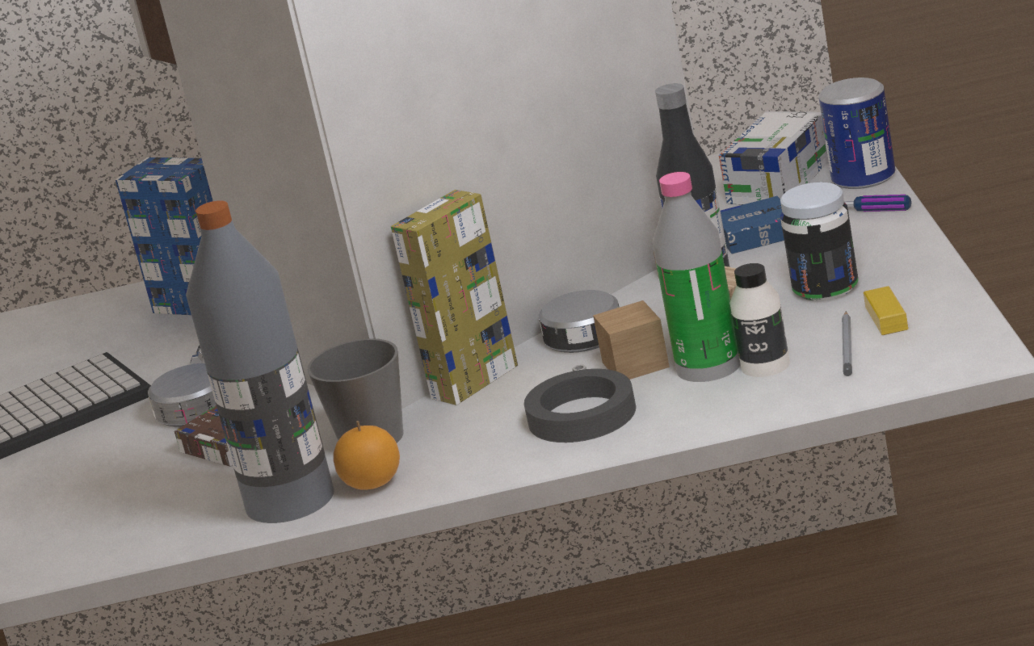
Find the real distance, not the image one, between the spot at (479,353) and the screwdriver at (880,203). Measure in feet. -> About 1.7 ft.
What's the 3D distance the cup at (359,385) to the spot at (185,638) in feet? -> About 3.8 ft.
Which is closest to the camera between the cup at (359,385) and the spot at (185,638)? -> The cup at (359,385), by the look of it.
Find the distance between the box at (455,295) and the camera. Measure in feet. -> 8.1 ft or so.
The screwdriver at (880,203) is how far from the camera in feet? -> It's 8.9 ft away.
between the spot at (115,216) and the spot at (561,299) which is further from camera -> It's the spot at (115,216).
